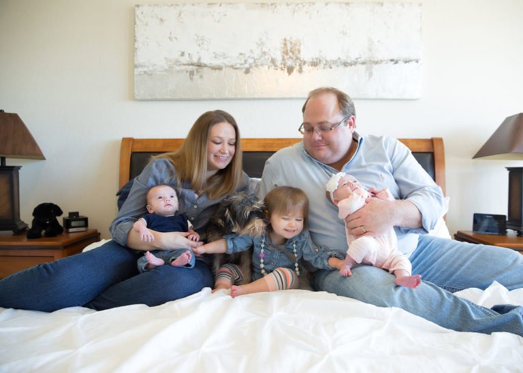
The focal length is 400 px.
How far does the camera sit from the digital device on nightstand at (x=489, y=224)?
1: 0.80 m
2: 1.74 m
2
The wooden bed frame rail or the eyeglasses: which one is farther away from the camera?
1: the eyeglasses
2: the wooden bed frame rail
2
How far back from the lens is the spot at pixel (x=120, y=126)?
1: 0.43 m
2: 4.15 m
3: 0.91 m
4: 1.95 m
4
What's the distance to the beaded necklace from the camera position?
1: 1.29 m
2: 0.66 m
1
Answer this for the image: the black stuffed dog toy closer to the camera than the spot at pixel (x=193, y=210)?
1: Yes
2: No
2
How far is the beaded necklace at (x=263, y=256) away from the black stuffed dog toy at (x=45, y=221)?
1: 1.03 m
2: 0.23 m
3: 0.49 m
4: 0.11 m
1
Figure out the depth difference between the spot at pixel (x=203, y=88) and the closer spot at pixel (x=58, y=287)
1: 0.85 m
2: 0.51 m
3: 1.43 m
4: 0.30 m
1
